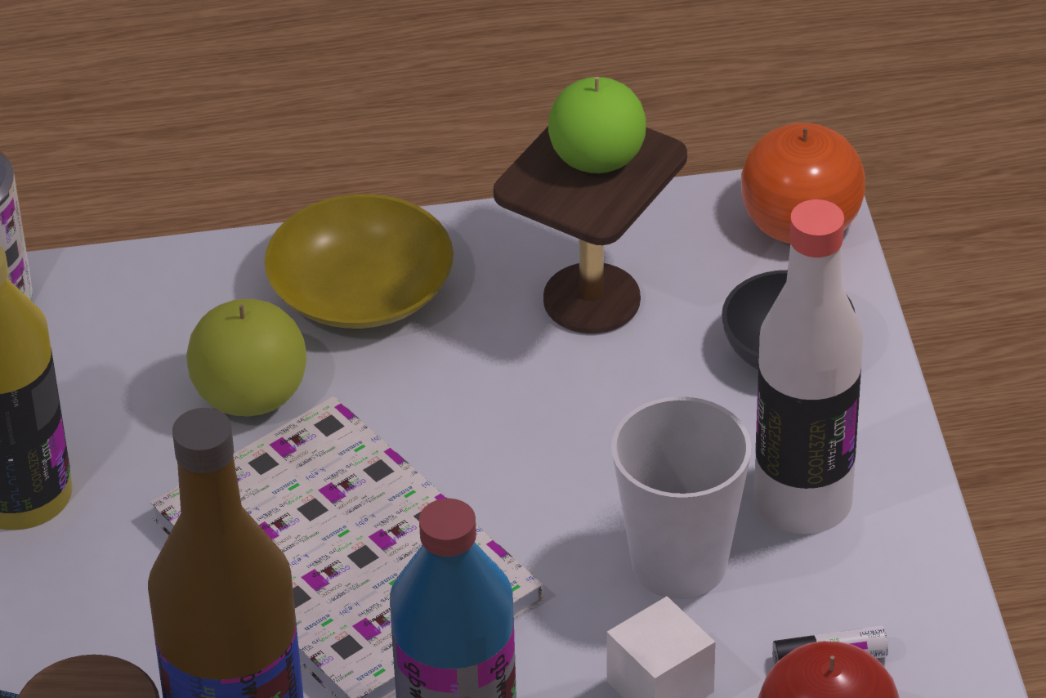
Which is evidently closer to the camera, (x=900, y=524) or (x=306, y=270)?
(x=900, y=524)

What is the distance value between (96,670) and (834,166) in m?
0.635

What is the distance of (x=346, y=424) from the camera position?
7.302 feet

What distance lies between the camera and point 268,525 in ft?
7.109

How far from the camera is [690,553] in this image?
2.103 m

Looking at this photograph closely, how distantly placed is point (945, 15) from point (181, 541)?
5.951 ft

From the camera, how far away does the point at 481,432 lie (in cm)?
224.0

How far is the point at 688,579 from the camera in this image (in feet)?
6.967

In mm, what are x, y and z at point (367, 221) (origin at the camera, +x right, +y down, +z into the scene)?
(-102, -83, 2359)

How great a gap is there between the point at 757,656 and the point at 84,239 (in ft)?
4.466

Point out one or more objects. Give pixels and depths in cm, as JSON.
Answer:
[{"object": "cup", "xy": [680, 491], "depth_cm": 215.7}, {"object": "bottle", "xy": [221, 582], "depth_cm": 186.9}]

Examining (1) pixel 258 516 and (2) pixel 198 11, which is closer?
(1) pixel 258 516

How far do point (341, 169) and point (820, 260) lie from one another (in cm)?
139.5

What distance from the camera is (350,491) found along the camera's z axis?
2.185 metres

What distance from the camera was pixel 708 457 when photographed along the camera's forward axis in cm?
213.4

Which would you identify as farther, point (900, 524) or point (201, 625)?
point (900, 524)

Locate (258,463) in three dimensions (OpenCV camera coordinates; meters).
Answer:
(-0.162, 0.070, 2.204)

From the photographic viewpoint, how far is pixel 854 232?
2364 millimetres
